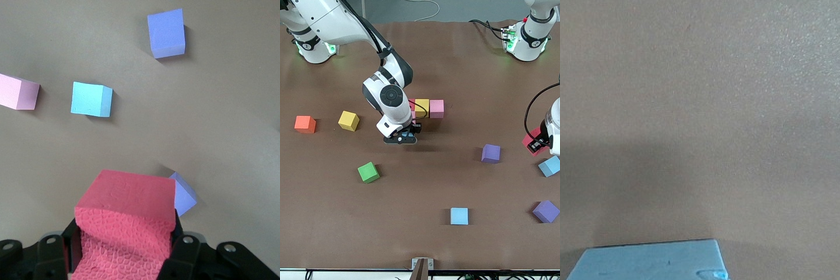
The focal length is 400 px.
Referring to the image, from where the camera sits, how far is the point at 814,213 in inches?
6.98

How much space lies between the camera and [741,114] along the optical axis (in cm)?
17.3

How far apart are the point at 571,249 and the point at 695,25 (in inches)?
4.51

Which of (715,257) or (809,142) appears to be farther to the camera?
(809,142)

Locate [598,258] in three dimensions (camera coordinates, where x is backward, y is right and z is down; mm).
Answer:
(-158, -42, 49)

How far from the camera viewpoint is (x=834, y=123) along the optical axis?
17.4cm

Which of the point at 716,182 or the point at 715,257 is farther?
the point at 716,182

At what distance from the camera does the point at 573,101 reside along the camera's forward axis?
17.1 cm

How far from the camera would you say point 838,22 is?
0.171 meters

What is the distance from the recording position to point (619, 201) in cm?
17.5

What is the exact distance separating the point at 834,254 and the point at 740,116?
0.250 ft

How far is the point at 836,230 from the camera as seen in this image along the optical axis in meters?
0.178

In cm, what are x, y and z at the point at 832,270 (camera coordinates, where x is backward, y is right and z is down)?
(-18.0, 6.1, 6.0)

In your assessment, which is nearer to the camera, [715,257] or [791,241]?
[715,257]

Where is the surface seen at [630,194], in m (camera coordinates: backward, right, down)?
(-0.175, -0.031, 0.024)

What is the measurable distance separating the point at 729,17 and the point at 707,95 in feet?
0.108

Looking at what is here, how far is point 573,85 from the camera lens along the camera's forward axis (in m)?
0.171

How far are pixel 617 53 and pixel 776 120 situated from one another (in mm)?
74

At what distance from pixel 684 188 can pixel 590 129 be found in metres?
0.049

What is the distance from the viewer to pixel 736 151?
174 mm

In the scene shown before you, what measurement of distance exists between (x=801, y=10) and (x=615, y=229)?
0.124 m
